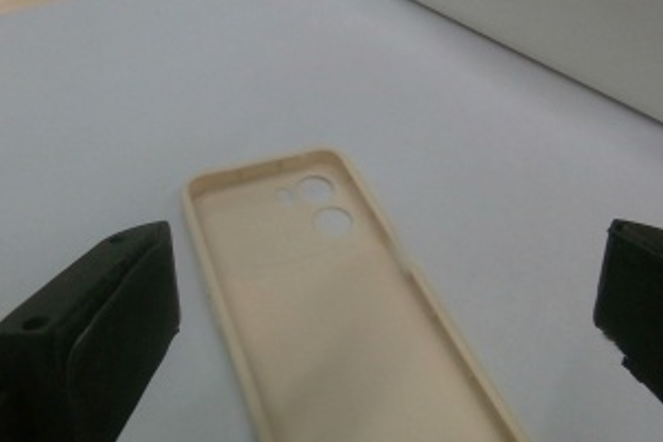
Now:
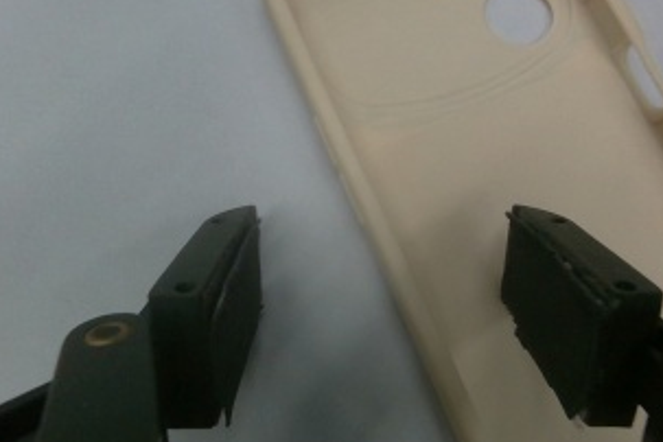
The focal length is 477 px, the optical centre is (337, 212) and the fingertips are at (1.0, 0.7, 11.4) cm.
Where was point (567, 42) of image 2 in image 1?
[360, 236]
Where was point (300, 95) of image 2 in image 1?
[195, 261]
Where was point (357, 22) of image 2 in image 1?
[236, 223]
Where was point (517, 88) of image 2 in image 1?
[328, 260]
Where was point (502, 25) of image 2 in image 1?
[323, 227]
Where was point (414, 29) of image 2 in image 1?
[270, 227]
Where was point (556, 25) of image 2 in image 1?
[354, 227]
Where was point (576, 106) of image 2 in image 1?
[362, 270]
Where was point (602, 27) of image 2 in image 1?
[380, 229]
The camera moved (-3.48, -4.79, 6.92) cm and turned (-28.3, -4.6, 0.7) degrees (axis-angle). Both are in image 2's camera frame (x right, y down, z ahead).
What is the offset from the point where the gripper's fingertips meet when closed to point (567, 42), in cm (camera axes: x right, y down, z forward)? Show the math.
In image 1: (360, 236)
Lens distortion: small
Corrected for the turn = (360, 236) rotated by (28.3, 4.6, -0.7) degrees = (403, -16)
Parallax in x = 403 − 567 = -164 px
Pixels from centre = 403 − 337 = 66 px
Depth = (focal length × move right − pixels from centre × move ahead) / parallax = (477 × (-3.48) − 66 × 6.92) / (-164) = (-1659.96 − 456.72) / (-164) = -2116.68 / (-164) = 12.9 cm
Right of the camera = (x − centre x) × depth / focal length = (567 − 337) × 12.9 / 477 = 6.2 cm
Down from the camera = (y − centre y) × depth / focal length = (42 − 212) × 12.9 / 477 = -4.6 cm
From the fingertips = (right, down, depth) − fingertips = (6.2, -4.6, 12.9) − (1.0, 0.7, 11.4) = (5.2, -5.3, 1.5) cm
Is that point where the fingertips would close? no
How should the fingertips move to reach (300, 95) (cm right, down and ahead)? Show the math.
In image 1: (195, 261)
Lens distortion: small
Corrected for the turn = (195, 261) rotated by (28.3, 4.6, -0.7) degrees = (227, 18)
Parallax in y = 18 − 95 = -77 px
Pixels from centre = 18 − 212 = -194 px
Depth = (focal length × move down − pixels from centre × move ahead) / parallax = (477 × (-4.79) − (-194) × 6.92) / (-77) = (-2284.83 − (-1342.48)) / (-77) = -942.35 / (-77) = 12.2 cm
Right of the camera = (x − centre x) × depth / focal length = (300 − 337) × 12.2 / 477 = -0.9 cm
Down from the camera = (y − centre y) × depth / focal length = (95 − 212) × 12.2 / 477 = -3.0 cm
From the fingertips = (right, down, depth) − fingertips = (-0.9, -3.0, 12.2) − (1.0, 0.7, 11.4) = (-1.9, -3.7, 0.8) cm
Is that point where the fingertips would close? no
